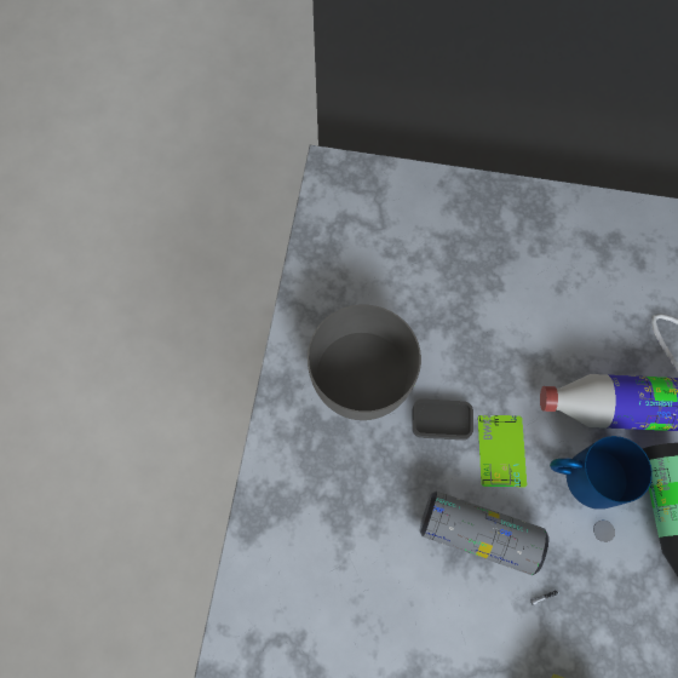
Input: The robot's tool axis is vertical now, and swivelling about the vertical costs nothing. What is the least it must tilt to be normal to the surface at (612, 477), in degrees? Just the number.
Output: 0
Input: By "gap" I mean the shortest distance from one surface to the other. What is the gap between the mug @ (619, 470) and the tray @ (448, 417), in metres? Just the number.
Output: 0.094
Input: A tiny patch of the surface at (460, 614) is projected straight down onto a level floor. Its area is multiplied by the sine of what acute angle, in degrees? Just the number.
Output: 90
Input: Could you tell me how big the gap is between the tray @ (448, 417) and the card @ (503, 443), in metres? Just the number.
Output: 0.008
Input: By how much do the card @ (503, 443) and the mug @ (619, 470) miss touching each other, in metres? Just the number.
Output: 0.032
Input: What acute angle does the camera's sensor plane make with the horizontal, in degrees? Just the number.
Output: 20
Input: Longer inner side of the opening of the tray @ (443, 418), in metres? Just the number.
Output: 0.065
